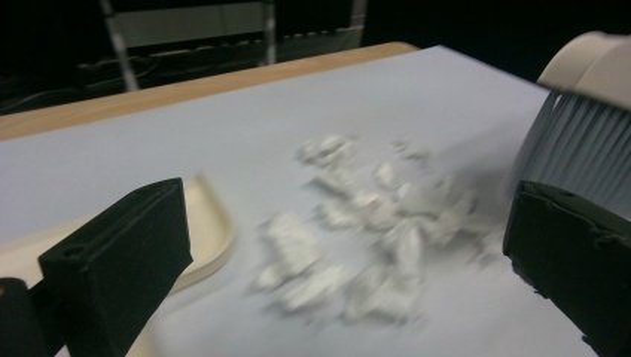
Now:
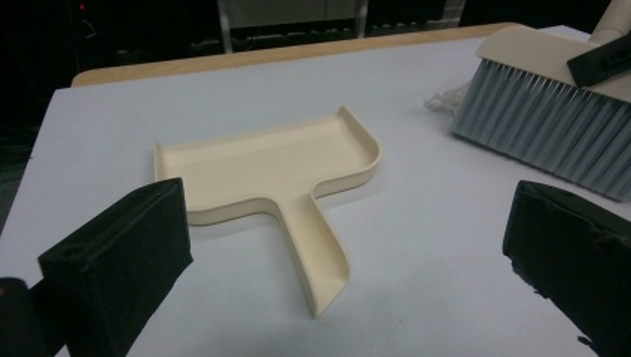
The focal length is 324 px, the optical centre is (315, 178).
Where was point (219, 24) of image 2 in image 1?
[111, 44]
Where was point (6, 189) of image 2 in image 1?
out of view
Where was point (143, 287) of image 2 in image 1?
on the gripper
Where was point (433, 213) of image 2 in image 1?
[293, 299]
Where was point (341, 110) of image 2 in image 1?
[199, 176]
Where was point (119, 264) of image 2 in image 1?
on the gripper
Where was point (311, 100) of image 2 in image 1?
[172, 161]
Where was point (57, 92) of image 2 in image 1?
out of view
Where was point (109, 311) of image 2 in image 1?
on the gripper
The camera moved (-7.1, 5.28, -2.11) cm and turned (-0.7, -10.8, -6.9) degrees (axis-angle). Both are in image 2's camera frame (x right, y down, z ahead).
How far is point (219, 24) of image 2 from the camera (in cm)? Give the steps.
Match in image 1: (111, 44)
Lens distortion: small
With the camera's turn undone = (111, 44) rotated by (0.7, 10.8, 6.9) degrees = (203, 33)
Disparity in x = 203 − 219 = -16 px
Pixels from centre = 203 − 315 = -112 px
Depth = (focal length × move right − pixels from centre × move ahead) ÷ disparity = (324 × (-7.1) − (-112) × (-2.11)) ÷ (-16) = (-2300.4 − 236.32) ÷ (-16) = -2536.72 ÷ (-16) = 158.5 cm
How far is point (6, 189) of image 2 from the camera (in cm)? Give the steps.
Match in image 1: out of view, so can't triangulate
Estimated depth ≈ 109.3 cm
